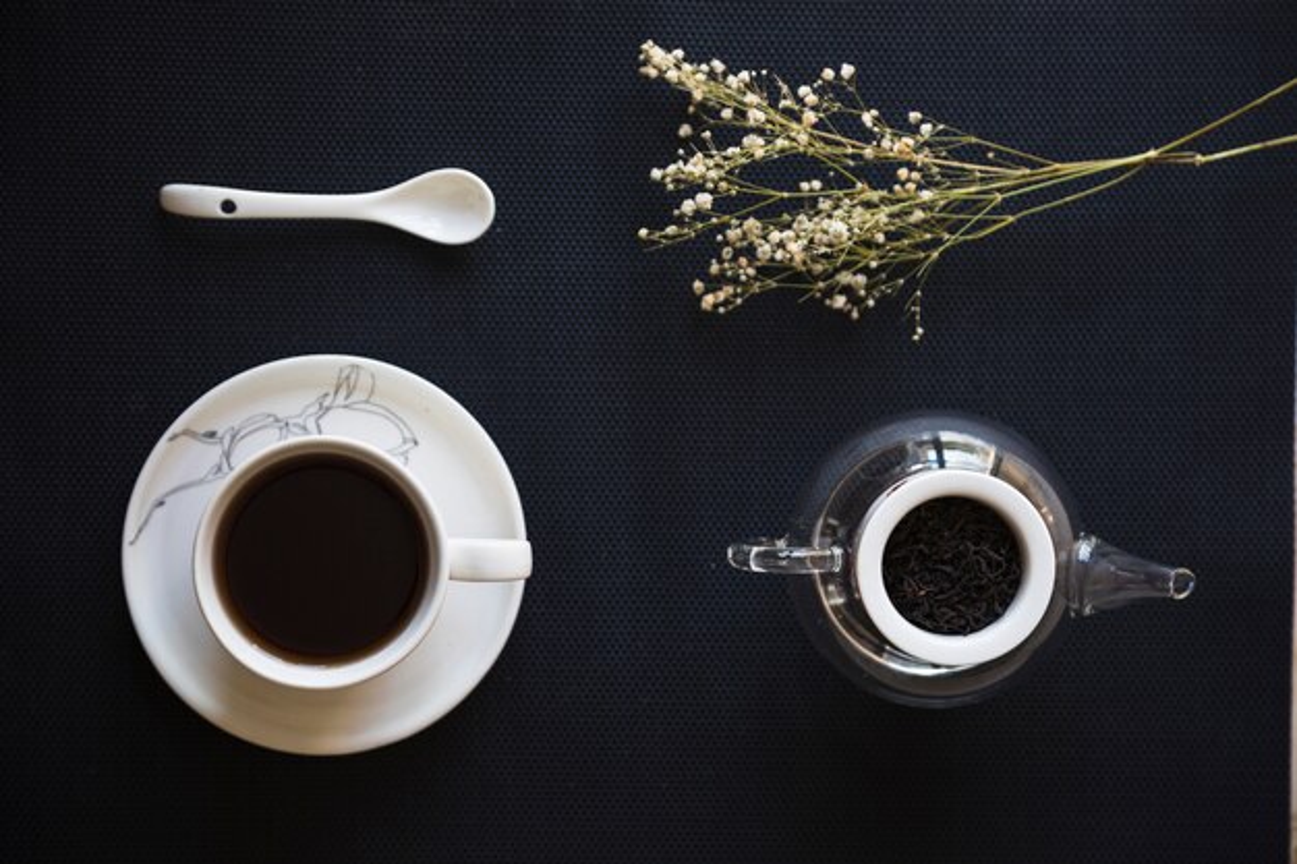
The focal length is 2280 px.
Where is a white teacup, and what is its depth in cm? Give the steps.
Position in the image: (425, 593)
Endpoints: (193, 572), (529, 556)
Size in the image = √((529 - 193)² + (572 - 556)²) = 336 px
Actual size ≈ 11.6 cm
Depth = focal length · actual size / size in the image = 2280 · 11.6 / 336 = 78.7 cm
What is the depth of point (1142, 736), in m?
0.875
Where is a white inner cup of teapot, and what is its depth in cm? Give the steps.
Position in the image: (1026, 550)
Endpoints: (865, 516), (1043, 612)
Size in the image = √((1043 - 865)² + (612 - 516)²) = 202 px
Actual size ≈ 6.9 cm
Depth = focal length · actual size / size in the image = 2280 · 6.9 / 202 = 77.9 cm
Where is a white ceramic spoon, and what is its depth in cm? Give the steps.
Position in the image: (396, 206)
Endpoints: (160, 197), (492, 210)
Size in the image = √((492 - 160)² + (210 - 197)²) = 332 px
Actual size ≈ 12.3 cm
Depth = focal length · actual size / size in the image = 2280 · 12.3 / 332 = 84.5 cm
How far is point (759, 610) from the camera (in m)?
0.863
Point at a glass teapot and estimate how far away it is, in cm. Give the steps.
Position in the image: (883, 502)
Endpoints: (730, 548), (1190, 572)
Size in the image = √((1190 - 730)² + (572 - 548)²) = 461 px
Actual size ≈ 16.2 cm
Depth = focal length · actual size / size in the image = 2280 · 16.2 / 461 = 80.1 cm
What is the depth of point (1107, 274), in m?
0.870
